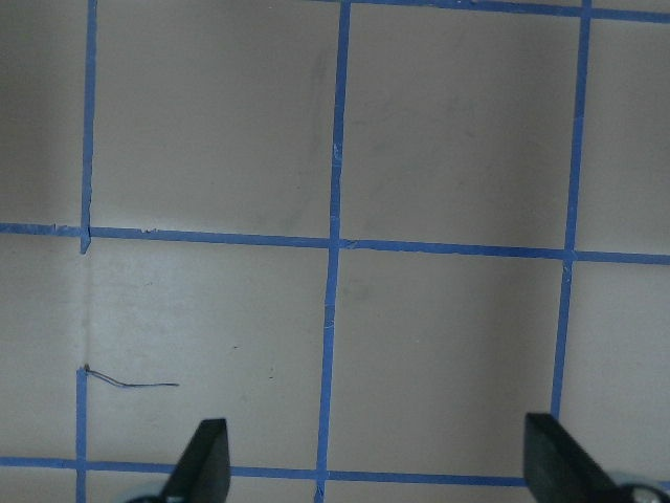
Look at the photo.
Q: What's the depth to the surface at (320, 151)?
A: 48.1 centimetres
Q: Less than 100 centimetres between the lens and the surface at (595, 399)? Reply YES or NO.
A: YES
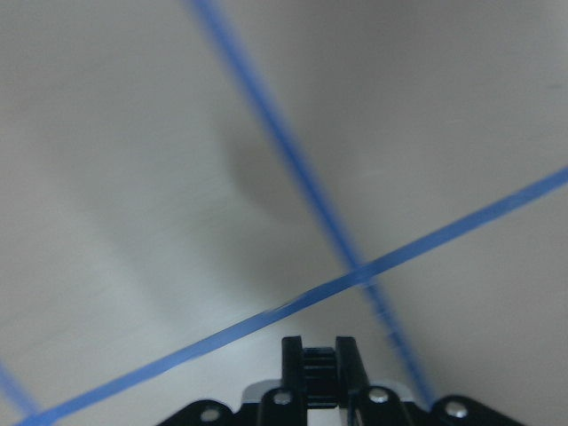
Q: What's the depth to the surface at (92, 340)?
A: 26.8 centimetres
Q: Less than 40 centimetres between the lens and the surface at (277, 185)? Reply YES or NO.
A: YES
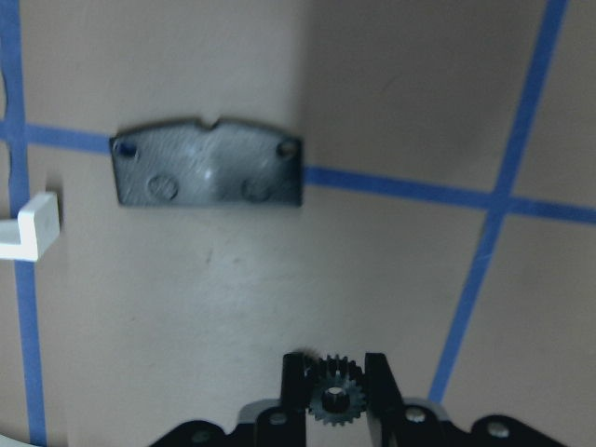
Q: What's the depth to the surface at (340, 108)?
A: 20.6 centimetres
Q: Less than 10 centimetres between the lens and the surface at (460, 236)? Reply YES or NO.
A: NO
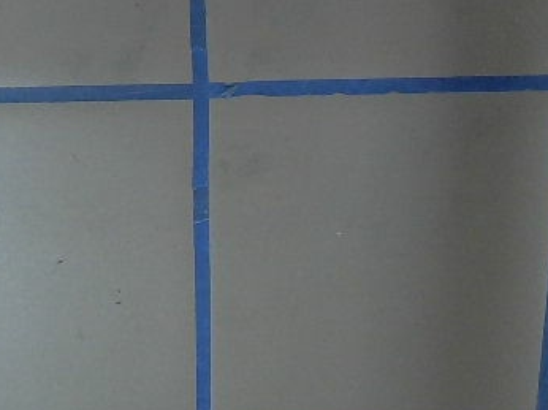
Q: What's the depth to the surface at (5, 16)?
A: 43.7 centimetres
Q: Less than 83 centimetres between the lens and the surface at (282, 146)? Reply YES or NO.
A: YES
